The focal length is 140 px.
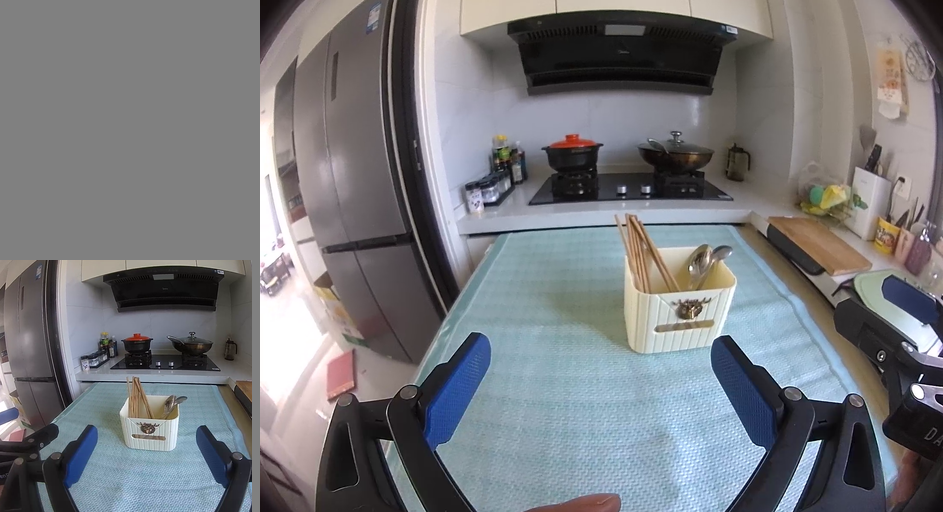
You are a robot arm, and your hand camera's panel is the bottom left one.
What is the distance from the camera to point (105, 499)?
26.1 cm

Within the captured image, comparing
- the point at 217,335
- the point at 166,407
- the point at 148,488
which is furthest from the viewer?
the point at 217,335

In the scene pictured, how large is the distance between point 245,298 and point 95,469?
131.4cm

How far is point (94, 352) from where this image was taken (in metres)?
1.25

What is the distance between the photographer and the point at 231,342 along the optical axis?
92.6 cm

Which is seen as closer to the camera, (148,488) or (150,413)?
(148,488)

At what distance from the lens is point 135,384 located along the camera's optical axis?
0.48 m

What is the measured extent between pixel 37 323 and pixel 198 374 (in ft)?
3.92

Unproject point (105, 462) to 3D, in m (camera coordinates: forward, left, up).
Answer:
(0.377, 0.067, -0.224)

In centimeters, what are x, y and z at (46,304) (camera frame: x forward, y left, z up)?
(76.0, 57.5, 54.9)

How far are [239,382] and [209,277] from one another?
0.78m

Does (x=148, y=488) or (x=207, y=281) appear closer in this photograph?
(x=148, y=488)

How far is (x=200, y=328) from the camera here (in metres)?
1.10

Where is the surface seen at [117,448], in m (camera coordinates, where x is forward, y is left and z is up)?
(0.431, 0.031, -0.198)

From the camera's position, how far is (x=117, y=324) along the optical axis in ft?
4.34

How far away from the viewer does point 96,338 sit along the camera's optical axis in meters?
1.27

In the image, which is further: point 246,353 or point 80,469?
point 246,353

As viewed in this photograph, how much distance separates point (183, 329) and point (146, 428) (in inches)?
43.82

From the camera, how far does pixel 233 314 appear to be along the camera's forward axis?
34.40 inches

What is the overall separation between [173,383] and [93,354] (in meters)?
0.65

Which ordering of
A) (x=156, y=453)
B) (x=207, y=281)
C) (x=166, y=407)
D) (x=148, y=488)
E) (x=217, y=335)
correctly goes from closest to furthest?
(x=148, y=488) → (x=156, y=453) → (x=166, y=407) → (x=207, y=281) → (x=217, y=335)

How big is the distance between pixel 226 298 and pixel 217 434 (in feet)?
4.06

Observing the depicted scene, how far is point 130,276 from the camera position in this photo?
0.80 meters
